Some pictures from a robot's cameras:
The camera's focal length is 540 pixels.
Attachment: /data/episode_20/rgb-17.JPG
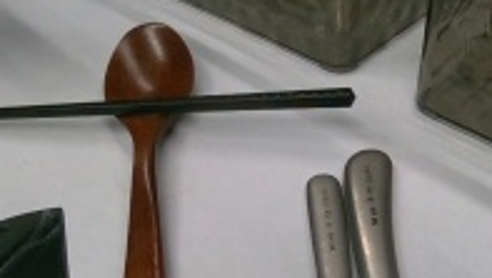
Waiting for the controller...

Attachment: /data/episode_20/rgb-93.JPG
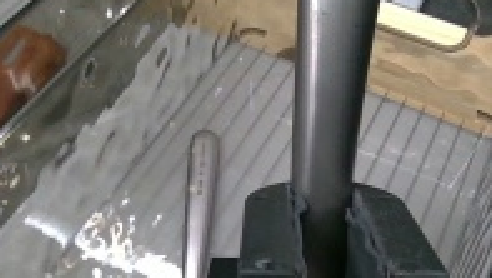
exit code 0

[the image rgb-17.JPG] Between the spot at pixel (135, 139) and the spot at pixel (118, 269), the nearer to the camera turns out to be the spot at pixel (118, 269).
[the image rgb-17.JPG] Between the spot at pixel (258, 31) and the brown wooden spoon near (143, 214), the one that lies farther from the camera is the spot at pixel (258, 31).
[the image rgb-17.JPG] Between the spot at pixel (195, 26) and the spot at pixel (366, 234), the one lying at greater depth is the spot at pixel (195, 26).
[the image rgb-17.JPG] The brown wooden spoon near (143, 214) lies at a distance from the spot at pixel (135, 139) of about 39 millimetres.
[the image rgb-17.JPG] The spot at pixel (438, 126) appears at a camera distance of 223 millimetres.
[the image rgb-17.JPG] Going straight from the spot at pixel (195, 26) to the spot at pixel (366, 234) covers 167 millimetres.
